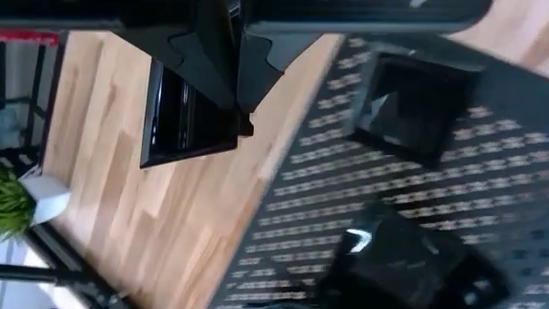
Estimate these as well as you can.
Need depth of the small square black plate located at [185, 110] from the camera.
Approximately 12.4 centimeters.
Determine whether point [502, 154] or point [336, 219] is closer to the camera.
That would be point [502, 154].
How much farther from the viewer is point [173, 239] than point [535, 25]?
About 23.2 centimeters further away.
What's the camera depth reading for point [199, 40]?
6.3 centimeters from the camera.
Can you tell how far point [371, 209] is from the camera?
The camera is 22.7 centimeters from point [371, 209].
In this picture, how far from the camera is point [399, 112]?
That's 20.6 centimeters.
